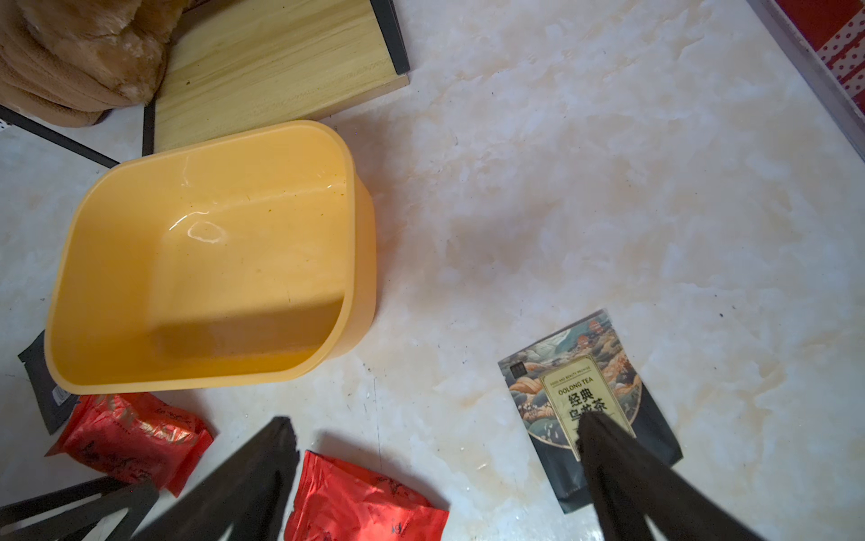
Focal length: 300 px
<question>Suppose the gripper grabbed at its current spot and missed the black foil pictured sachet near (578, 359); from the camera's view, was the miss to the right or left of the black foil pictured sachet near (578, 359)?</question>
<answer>left</answer>
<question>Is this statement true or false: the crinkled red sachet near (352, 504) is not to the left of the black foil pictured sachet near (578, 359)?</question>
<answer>false</answer>
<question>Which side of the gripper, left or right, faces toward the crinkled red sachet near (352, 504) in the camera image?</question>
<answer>left</answer>
